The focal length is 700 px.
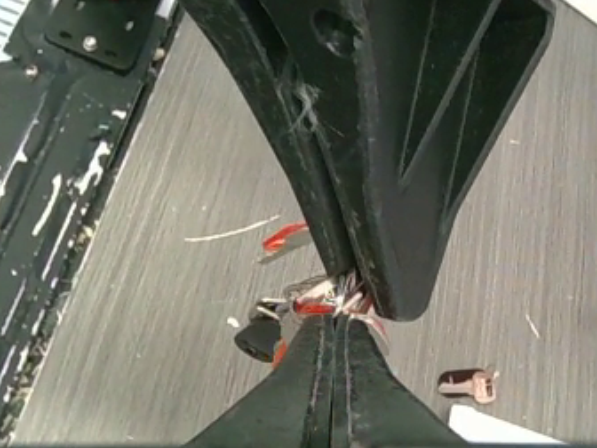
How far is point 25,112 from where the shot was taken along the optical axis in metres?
0.52

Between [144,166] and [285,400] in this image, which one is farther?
[144,166]

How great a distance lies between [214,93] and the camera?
23.08 inches

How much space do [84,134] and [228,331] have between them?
0.599ft

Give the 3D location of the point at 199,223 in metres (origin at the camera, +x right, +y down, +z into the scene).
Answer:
(-0.074, 0.000, 0.539)

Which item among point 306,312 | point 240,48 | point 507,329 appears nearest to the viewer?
point 240,48

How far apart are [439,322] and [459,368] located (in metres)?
0.04

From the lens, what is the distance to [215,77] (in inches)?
23.31

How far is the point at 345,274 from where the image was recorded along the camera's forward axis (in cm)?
16.3

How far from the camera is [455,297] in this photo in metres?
0.59

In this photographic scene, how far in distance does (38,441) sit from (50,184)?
179 millimetres

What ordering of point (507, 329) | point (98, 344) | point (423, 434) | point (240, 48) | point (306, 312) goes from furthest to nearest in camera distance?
point (507, 329), point (98, 344), point (306, 312), point (240, 48), point (423, 434)

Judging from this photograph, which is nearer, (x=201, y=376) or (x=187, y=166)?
(x=201, y=376)

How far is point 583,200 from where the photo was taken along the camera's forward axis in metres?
0.68

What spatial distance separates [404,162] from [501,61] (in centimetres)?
3.6

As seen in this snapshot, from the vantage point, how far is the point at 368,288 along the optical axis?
0.16m

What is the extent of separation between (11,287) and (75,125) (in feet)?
0.43

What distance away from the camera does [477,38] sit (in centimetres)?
14.0

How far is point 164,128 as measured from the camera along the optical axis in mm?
558

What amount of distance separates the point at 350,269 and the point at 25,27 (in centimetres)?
47.2

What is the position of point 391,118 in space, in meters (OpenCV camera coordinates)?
(0.019, -0.021, 0.142)

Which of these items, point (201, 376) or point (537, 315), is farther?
point (537, 315)

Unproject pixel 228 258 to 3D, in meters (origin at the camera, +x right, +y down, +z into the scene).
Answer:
(-0.052, 0.027, 0.535)
